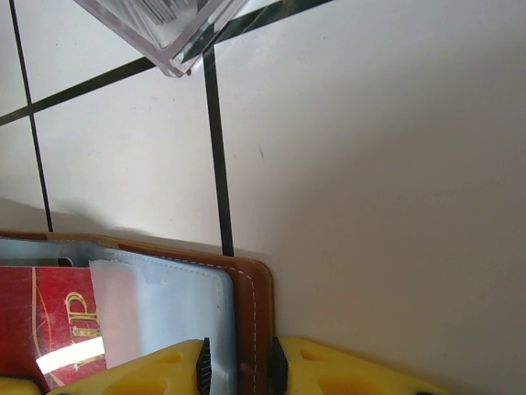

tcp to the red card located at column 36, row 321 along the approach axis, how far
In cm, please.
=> 3.0
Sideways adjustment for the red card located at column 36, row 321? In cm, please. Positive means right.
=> -7.1
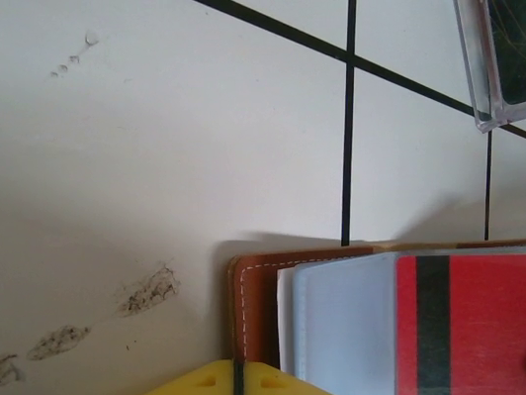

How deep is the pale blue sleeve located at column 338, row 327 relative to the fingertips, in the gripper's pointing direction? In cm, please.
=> 2.3
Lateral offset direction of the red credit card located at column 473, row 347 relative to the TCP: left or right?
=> right
